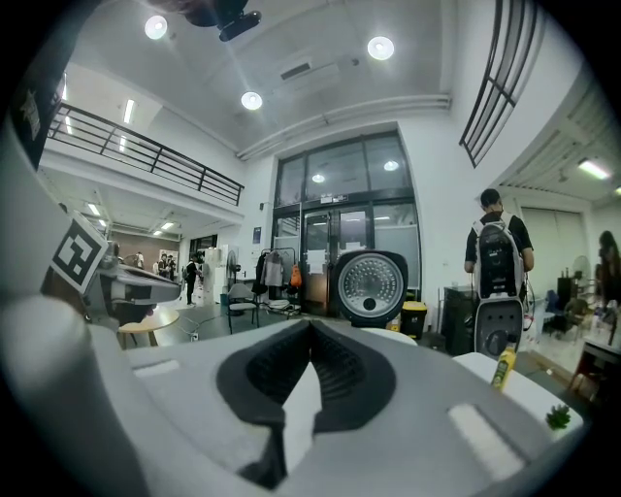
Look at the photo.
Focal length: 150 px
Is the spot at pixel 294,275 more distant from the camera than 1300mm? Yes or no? Yes
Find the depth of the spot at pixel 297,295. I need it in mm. 3377mm
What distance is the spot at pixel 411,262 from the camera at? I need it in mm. 2460mm
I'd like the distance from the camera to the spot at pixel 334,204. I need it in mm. 3197mm
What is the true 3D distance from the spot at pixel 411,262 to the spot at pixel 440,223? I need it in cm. 87.6cm
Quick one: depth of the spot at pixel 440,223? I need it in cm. 205.1cm
